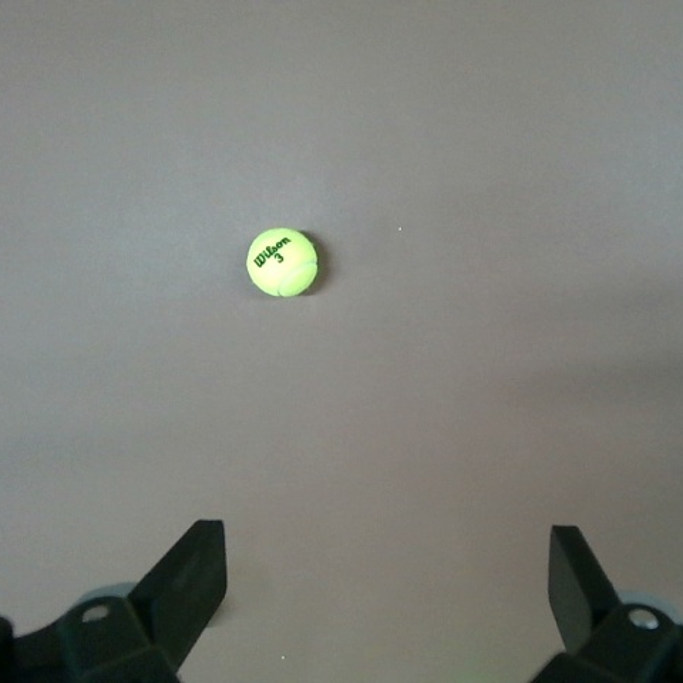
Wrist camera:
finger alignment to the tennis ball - Left 0.13 m and up 0.12 m.
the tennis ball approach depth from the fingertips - 0.38 m.
